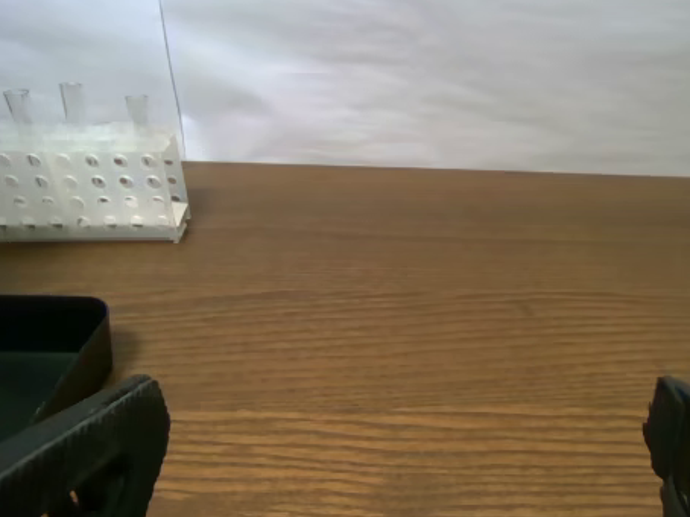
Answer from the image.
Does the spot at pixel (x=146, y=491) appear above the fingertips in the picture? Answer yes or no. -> no
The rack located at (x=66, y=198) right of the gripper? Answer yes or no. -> no
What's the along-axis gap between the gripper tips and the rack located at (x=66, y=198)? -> 0.29m
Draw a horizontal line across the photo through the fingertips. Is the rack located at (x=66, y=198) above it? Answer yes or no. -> yes
